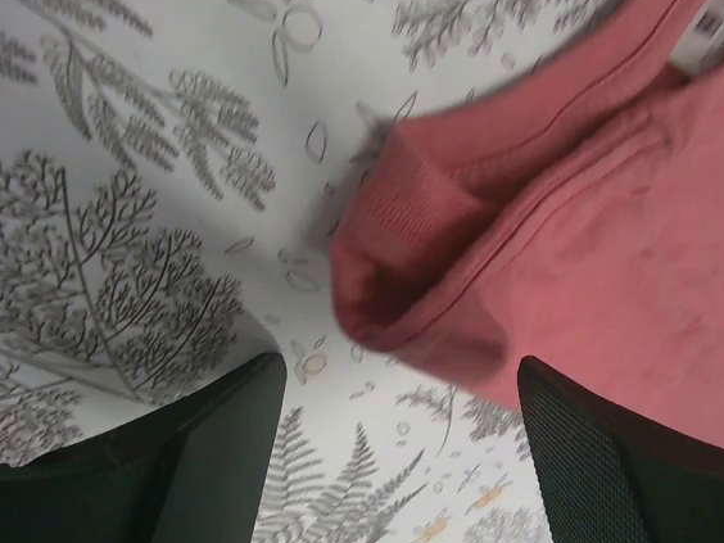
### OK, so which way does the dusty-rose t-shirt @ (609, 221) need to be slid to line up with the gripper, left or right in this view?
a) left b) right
a

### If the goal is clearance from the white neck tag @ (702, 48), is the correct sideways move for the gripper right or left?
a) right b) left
b

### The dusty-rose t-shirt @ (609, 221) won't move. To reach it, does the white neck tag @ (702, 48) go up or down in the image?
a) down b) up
a

